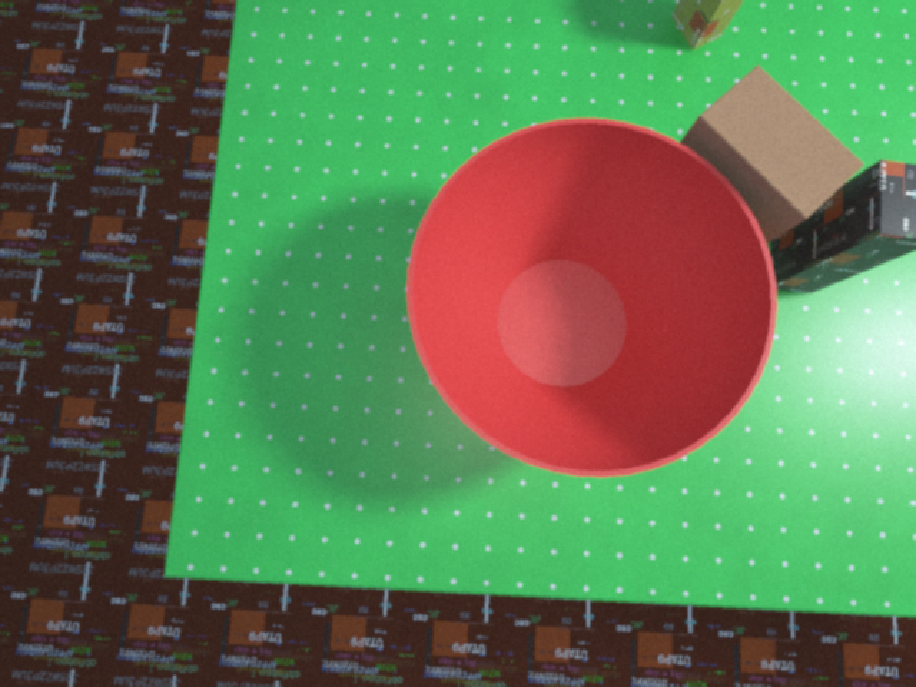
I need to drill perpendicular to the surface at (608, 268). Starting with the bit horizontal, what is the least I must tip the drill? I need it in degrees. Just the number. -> 41
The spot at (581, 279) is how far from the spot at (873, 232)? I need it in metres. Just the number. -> 0.198
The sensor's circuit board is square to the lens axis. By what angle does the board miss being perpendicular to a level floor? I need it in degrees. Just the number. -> 81
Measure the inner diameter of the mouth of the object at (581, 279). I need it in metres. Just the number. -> 0.227
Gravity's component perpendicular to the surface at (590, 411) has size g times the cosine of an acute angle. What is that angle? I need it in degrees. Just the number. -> 53
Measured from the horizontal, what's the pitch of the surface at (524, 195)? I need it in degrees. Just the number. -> 59
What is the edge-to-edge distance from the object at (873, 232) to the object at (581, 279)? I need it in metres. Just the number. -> 0.058
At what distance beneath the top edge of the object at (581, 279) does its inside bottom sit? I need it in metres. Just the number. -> 0.108
